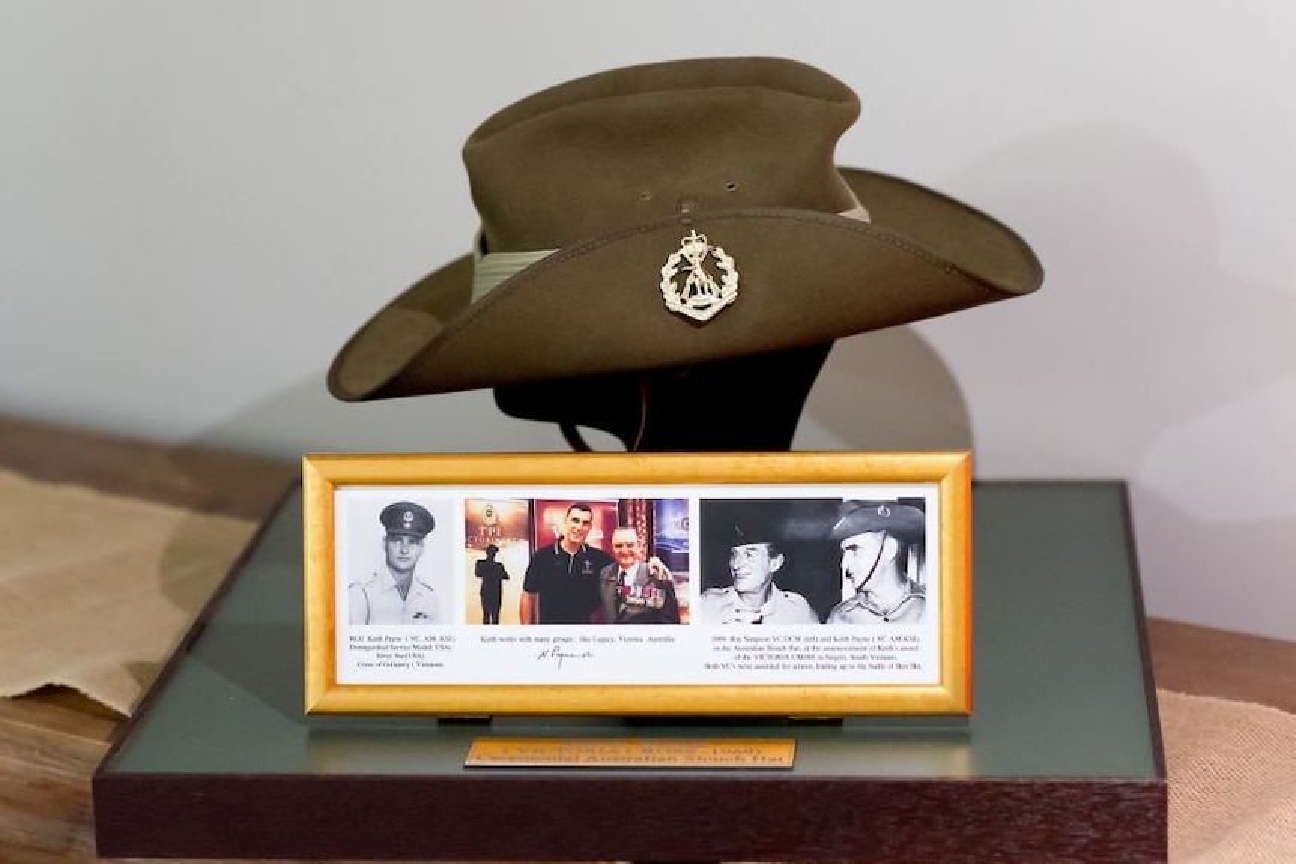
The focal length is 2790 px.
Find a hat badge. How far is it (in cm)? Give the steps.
Position in the image: (698, 278)
Edge pixels: (695, 230), (702, 320)
Size in the image = sqrt((702 - 695)^2 + (320 - 230)^2) = 90 px
True size: about 4.4 cm
Depth = focal length * true size / size in the image = 2790 * 4.4 / 90 = 136.4 cm
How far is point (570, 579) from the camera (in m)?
1.36
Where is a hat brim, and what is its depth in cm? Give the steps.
Position in the image: (635, 319)
Edge pixels: (334, 361), (1020, 241)
Size in the image = sqrt((1020 - 334)^2 + (361 - 241)^2) = 696 px
True size: about 34.4 cm
Depth = focal length * true size / size in the image = 2790 * 34.4 / 696 = 137.9 cm
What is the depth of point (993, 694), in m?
1.42
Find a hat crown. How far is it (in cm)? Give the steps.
Position in the image: (659, 148)
Edge pixels: (469, 181), (857, 114)
Size in the image = sqrt((857 - 469)^2 + (181 - 114)^2) = 394 px
True size: about 20.0 cm
Depth = focal length * true size / size in the image = 2790 * 20.0 / 394 = 141.6 cm
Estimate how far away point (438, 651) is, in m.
1.37
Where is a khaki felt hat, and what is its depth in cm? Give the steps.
Position in the image: (677, 238)
Edge pixels: (340, 352), (1020, 238)
Size in the image = sqrt((1020 - 340)^2 + (352 - 238)^2) = 689 px
True size: about 34.8 cm
Depth = focal length * true size / size in the image = 2790 * 34.8 / 689 = 140.9 cm
